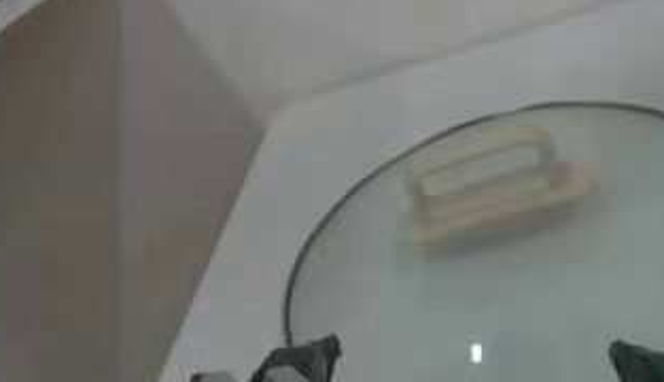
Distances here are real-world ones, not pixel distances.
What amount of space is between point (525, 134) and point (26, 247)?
0.699 meters

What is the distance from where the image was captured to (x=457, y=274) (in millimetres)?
404

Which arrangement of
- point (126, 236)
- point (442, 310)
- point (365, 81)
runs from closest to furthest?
point (442, 310) → point (365, 81) → point (126, 236)

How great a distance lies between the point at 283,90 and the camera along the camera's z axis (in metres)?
0.722

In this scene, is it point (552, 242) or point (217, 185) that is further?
point (217, 185)

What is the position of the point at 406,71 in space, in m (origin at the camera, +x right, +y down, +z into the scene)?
(0.072, -0.114, 0.662)

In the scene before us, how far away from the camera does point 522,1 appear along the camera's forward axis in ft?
2.044

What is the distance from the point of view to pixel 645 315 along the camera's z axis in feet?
1.059

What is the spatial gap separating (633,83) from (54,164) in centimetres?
61.8

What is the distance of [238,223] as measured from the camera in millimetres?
562

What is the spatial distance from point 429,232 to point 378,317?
0.189 ft

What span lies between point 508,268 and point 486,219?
0.032m

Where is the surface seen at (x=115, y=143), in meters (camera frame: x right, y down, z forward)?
(-0.225, -0.051, 0.789)

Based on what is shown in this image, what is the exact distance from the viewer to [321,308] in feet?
1.428

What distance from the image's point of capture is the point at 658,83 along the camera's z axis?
0.470 metres

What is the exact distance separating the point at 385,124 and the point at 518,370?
30.0cm

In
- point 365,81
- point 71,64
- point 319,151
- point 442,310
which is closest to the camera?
point 442,310

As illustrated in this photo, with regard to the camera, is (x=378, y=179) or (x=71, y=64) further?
(x=71, y=64)

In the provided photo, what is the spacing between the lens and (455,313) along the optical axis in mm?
382

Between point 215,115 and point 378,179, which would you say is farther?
point 215,115

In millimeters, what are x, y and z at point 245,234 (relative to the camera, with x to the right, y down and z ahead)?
(-63, 33, 546)

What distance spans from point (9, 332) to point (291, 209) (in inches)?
23.79

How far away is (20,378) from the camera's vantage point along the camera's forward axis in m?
1.038
